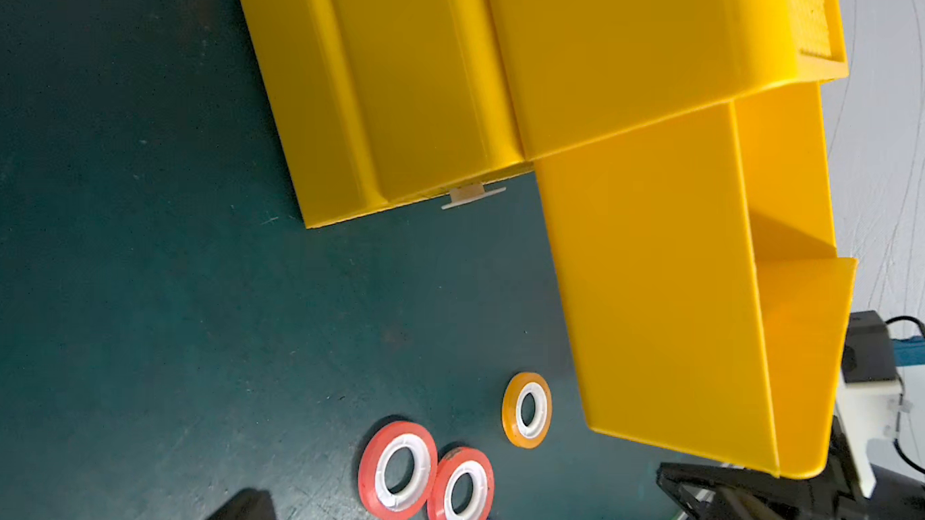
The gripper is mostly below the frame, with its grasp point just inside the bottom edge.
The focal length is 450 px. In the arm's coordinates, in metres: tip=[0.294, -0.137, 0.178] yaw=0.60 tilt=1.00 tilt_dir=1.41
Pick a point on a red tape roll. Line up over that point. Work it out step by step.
Red tape roll: pixel (399, 436)
Spot straight below the gripper: (227, 429)
Gap right in the image ≈ 0.089 m
Gap up in the image ≈ -0.013 m
Image right, in the arm's axes = (cos(yaw), sin(yaw)) = (cos(0.60), sin(0.60)) = (0.825, 0.565)
Image up, in the arm's axes = (-sin(yaw), cos(yaw)) = (-0.565, 0.825)
Move = gap right * image right + gap up * image up = 0.089 * (0.825, 0.565) + (-0.013) * (-0.565, 0.825) = (0.081, 0.040) m
Goal = tip + move = (0.294, -0.137) + (0.081, 0.040) = (0.375, -0.097) m
Length of the move = sqrt(0.081^2 + 0.040^2) = 0.090 m
Already lined up (within 0.02 m)? 0.090 >= 0.02, so no
